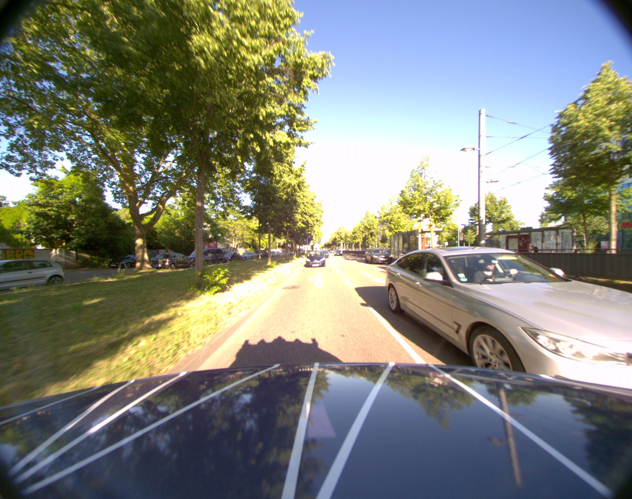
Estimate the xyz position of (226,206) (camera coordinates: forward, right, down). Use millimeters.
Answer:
(16412, -6718, -3383)

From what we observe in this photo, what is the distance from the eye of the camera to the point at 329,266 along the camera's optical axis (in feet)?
67.4

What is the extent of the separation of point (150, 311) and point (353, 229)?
51.6 m

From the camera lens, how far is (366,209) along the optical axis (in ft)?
120

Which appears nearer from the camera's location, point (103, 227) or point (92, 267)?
point (103, 227)

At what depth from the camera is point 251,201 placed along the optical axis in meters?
19.4

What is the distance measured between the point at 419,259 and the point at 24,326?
8153mm

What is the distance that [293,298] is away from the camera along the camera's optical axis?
7813mm

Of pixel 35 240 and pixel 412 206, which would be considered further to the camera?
pixel 35 240

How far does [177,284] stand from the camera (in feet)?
31.5

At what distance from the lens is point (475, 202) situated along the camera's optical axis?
27.0m

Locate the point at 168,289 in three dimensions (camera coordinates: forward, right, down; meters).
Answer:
(8.32, -5.58, 1.42)

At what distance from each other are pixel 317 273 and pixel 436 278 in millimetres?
10332

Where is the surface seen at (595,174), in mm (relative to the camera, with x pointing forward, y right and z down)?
(6981, 8762, -2425)

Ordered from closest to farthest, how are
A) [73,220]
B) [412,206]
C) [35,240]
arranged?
[412,206], [35,240], [73,220]

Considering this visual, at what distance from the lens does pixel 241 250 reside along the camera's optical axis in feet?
203

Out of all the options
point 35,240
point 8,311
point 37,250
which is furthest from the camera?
point 35,240

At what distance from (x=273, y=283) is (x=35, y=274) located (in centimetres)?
1080

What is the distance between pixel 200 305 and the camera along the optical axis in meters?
6.21

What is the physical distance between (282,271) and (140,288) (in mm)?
8249

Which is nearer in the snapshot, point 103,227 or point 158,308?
point 158,308

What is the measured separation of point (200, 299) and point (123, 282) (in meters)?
6.32

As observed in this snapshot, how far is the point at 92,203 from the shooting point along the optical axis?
860 inches
